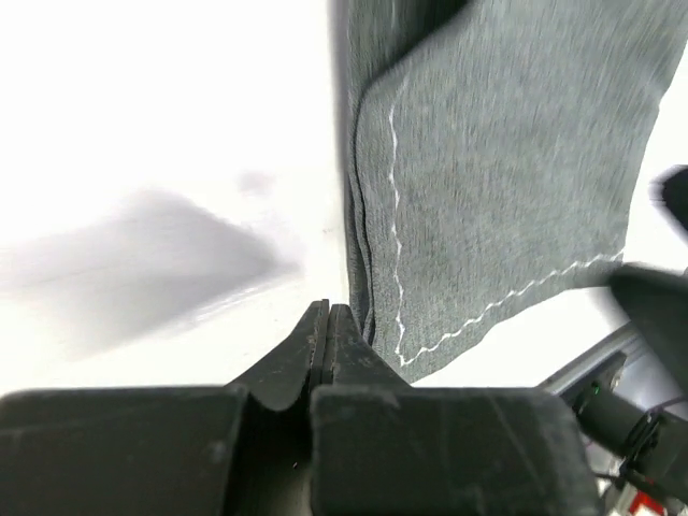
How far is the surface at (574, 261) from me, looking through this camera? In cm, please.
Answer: 29.6 cm
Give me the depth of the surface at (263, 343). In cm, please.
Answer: 17.6 cm
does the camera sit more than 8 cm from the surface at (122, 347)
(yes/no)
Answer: yes
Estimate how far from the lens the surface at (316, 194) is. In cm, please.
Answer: 16.2 cm
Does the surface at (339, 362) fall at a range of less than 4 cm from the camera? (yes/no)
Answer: no
